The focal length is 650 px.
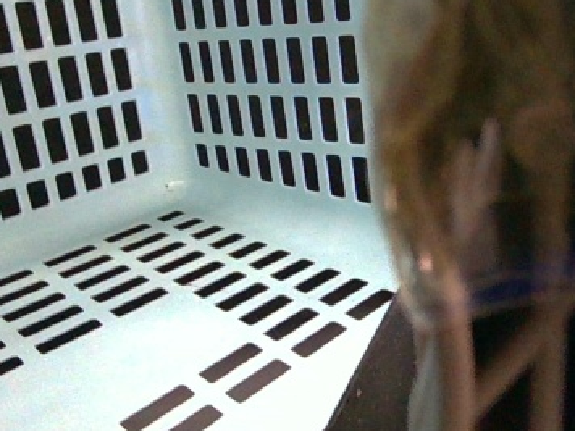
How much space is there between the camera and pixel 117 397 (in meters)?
0.245

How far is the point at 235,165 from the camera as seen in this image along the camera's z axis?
35.4 centimetres

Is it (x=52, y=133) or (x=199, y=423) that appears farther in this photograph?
(x=52, y=133)

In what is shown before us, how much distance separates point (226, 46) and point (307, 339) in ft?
0.514

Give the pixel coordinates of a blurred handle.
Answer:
(569, 152)

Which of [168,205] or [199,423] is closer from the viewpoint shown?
[199,423]

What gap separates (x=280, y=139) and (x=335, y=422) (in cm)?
25.6

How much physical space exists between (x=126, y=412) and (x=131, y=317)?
2.13 inches

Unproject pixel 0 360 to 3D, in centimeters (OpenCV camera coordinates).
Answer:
(-10.9, 5.5, 26.9)

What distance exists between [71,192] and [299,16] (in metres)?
0.149

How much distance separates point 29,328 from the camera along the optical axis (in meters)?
0.286

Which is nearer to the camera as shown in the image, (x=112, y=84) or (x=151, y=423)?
(x=151, y=423)

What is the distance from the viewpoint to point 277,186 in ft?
1.114

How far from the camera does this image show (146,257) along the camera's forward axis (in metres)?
0.325

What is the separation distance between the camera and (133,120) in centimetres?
35.7

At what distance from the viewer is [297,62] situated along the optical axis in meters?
0.303

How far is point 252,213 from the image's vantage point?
0.339 m

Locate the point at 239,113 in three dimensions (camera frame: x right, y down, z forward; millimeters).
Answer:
(-24, -53, 339)
